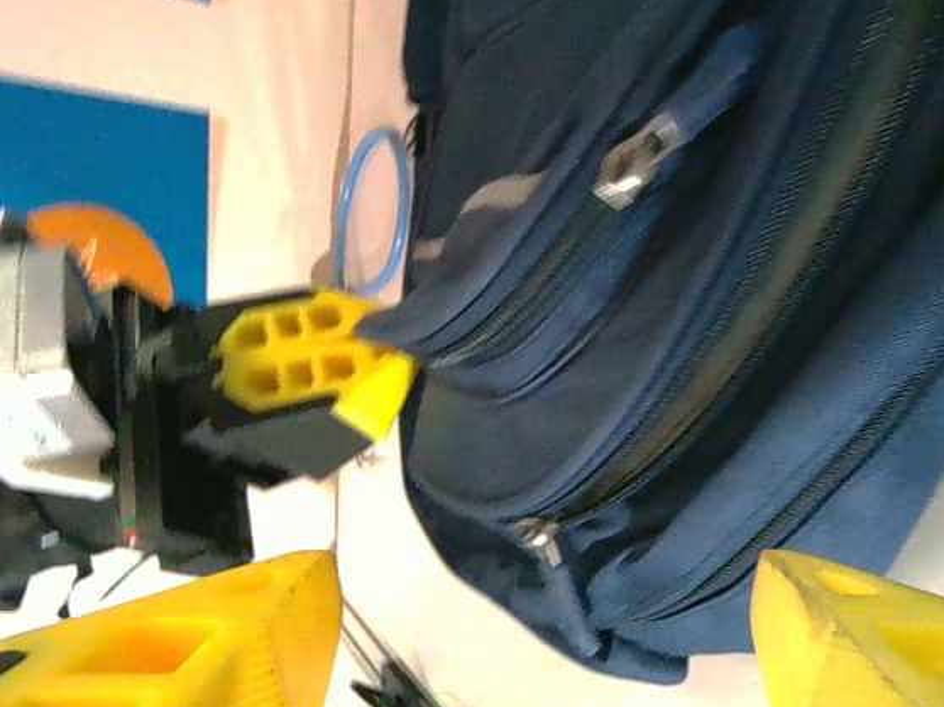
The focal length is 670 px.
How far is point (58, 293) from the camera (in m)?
0.161
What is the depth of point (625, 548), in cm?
17.8
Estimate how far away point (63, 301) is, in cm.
16.1
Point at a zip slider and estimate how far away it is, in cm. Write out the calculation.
Pixel: (716, 83)
Edge pixels: (602, 200), (761, 34)
Apparent size = √((761 − 602)² + (200 − 34)²) = 230 px
Real size ≈ 4.7 cm
Distance from the camera = focal length × real size ÷ apparent size = 670 × 4.7 ÷ 230 = 13.7 cm
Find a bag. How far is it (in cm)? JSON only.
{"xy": [750, 190], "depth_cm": 13.2}
